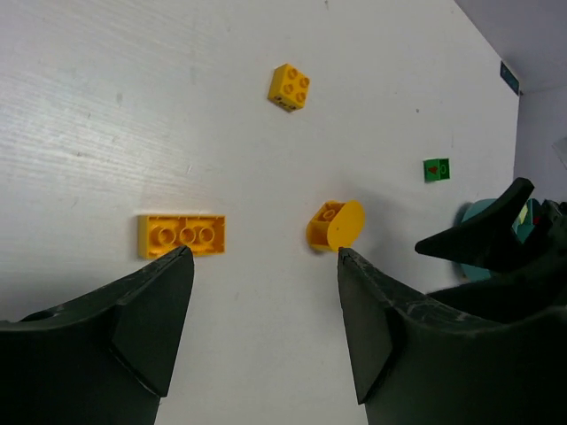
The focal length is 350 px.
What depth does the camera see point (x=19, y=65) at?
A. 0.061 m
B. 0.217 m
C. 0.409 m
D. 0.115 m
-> B. 0.217 m
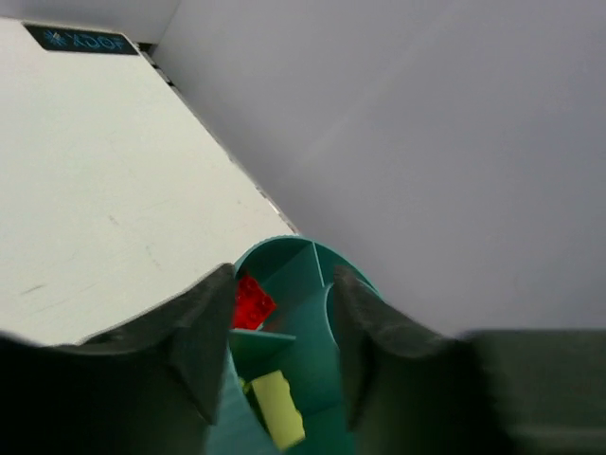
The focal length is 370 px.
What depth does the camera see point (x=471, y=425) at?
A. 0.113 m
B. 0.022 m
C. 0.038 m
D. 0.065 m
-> C. 0.038 m
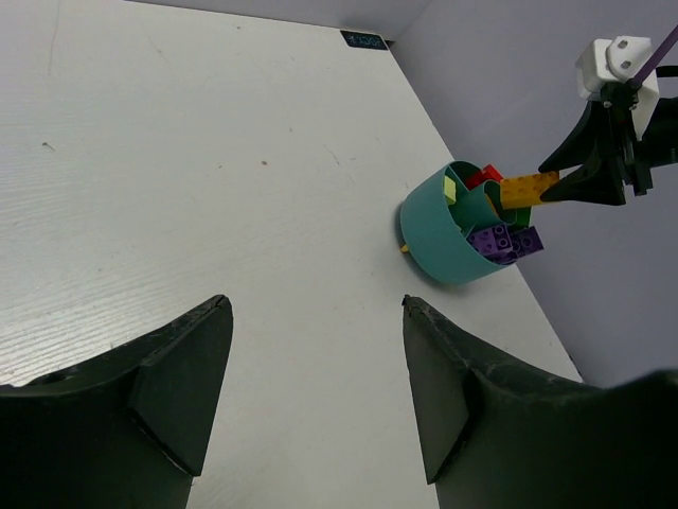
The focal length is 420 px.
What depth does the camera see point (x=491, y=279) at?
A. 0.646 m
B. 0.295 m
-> A. 0.646 m
